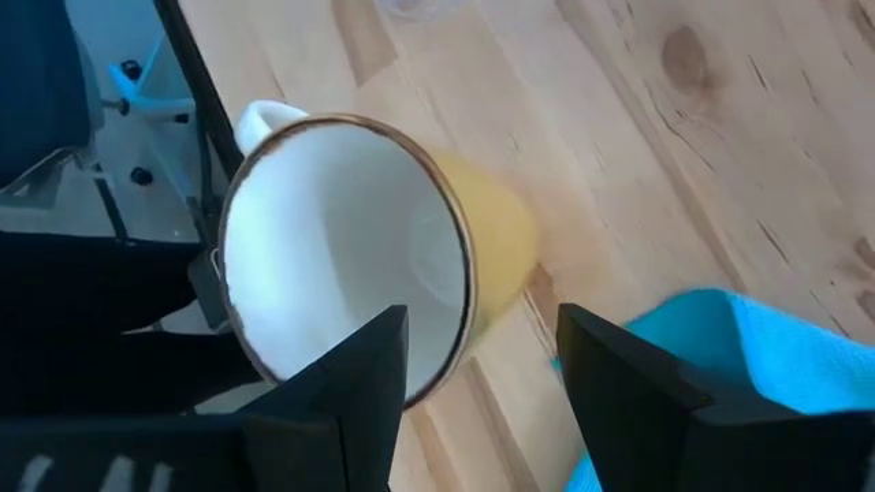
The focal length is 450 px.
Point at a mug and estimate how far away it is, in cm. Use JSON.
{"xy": [320, 230], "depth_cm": 17.8}
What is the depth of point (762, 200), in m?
0.185
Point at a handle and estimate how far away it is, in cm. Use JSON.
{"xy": [268, 115], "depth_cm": 16.5}
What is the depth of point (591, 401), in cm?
8.6
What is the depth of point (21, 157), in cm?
100.9
